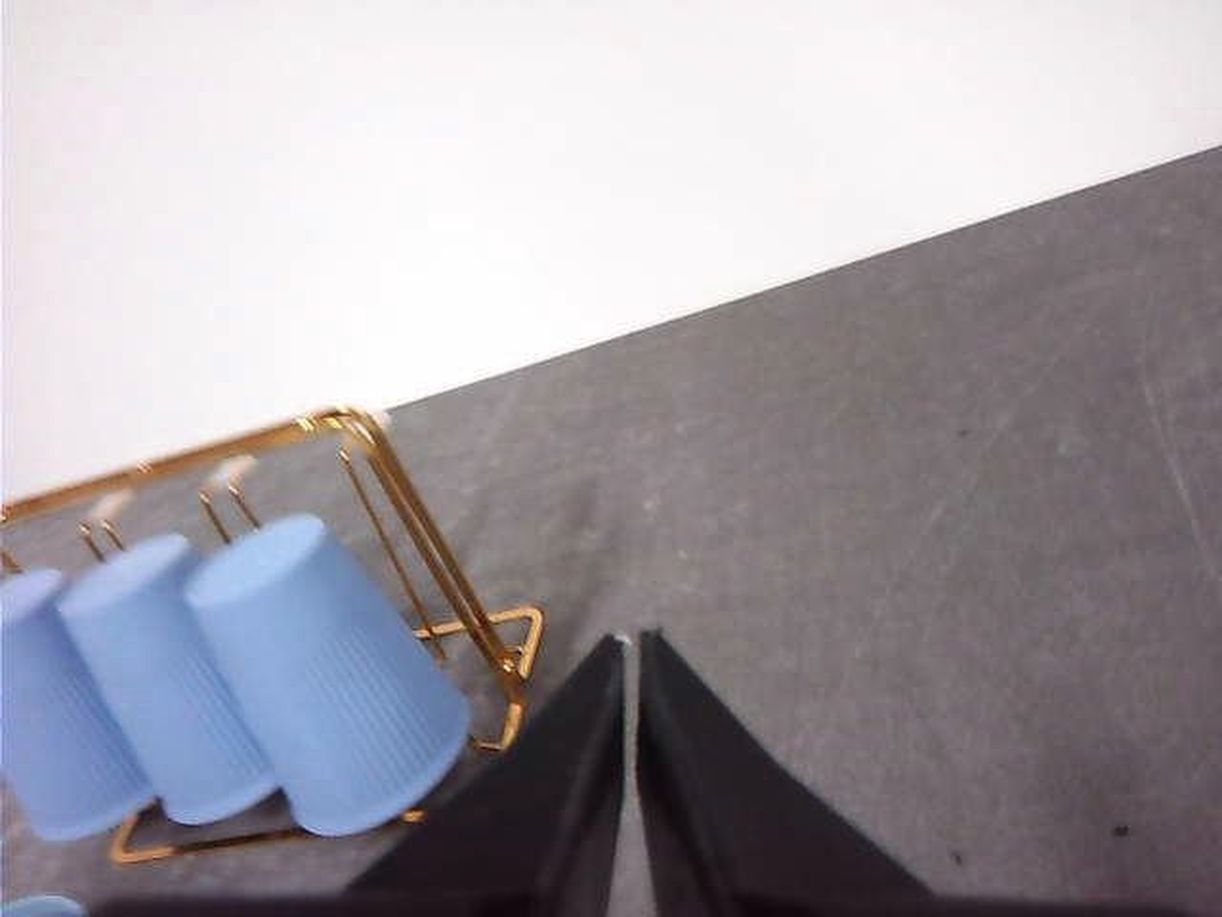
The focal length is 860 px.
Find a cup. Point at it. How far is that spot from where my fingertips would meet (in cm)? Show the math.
Where the fingertips would meet: at (633, 662), depth ≈ 12.3 cm
Cup: at (358, 721), depth ≈ 33.5 cm
Forward = object depth - fingertip depth = 33.5 - 12.3 = 21.2 cm
Right of the fingertips ≈ -10.5 cm
Down from the fingertips ≈ 7.3 cm
Distance = √(forward² + right² + down²) = √(21.2² + (-10.5)² + 7.3²) = 24.8 cm
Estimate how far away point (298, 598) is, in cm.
32.4
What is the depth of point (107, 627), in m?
0.354
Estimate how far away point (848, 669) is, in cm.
37.4
